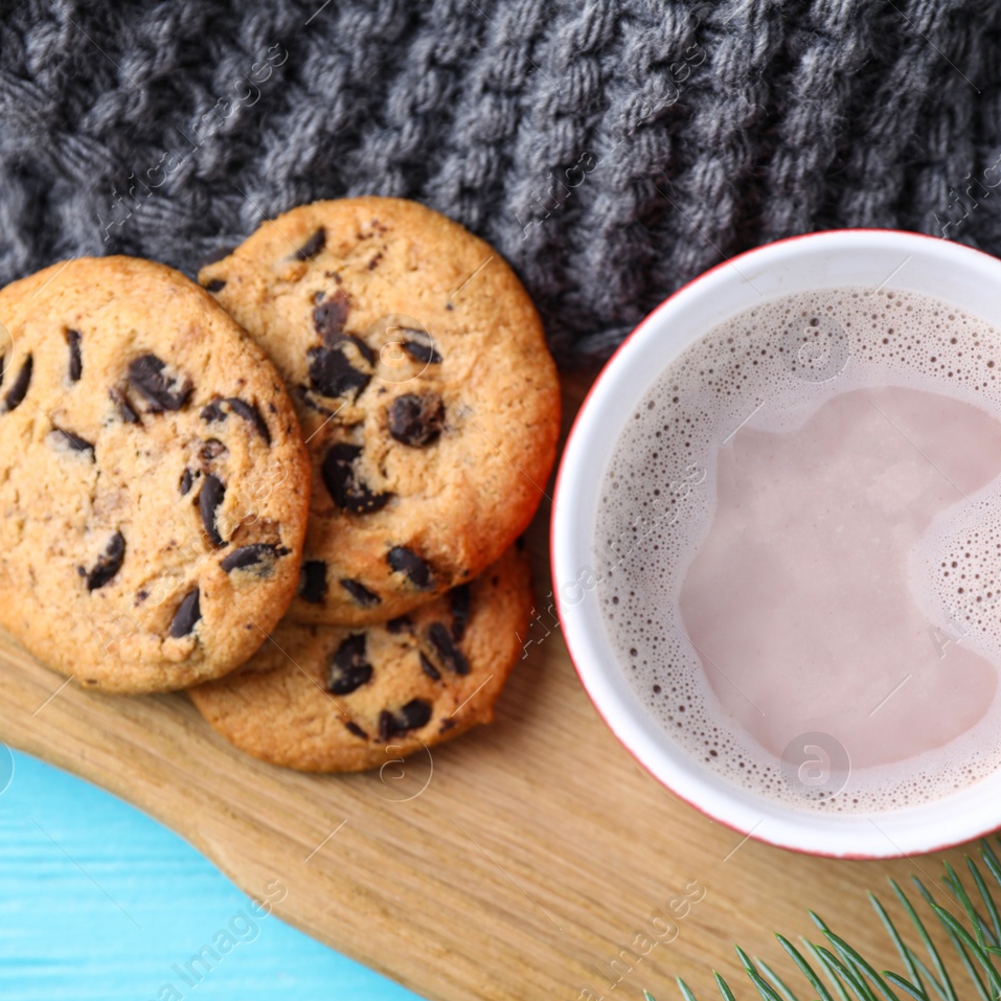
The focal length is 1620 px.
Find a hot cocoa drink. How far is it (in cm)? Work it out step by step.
Position in the image: (857, 549)
Endpoints: (806, 805), (902, 293)
Size in the image = √((902 − 806)² + (805 − 293)²) = 521 px
Physical size ≈ 8.1 cm
Depth = focal length × physical size ÷ size in the image = 1620 × 8.1 ÷ 521 = 25.2 cm
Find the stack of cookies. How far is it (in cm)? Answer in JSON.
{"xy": [266, 479], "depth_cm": 26.2}
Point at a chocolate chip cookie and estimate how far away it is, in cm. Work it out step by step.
Position in the image: (121, 474)
Endpoints: (48, 270), (196, 681)
Size in the image = √((196 − 48)² + (681 − 270)²) = 437 px
Physical size ≈ 7.3 cm
Depth = focal length × physical size ÷ size in the image = 1620 × 7.3 ÷ 437 = 27.1 cm
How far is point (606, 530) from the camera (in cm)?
24.8
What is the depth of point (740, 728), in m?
0.249
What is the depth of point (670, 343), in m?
0.245
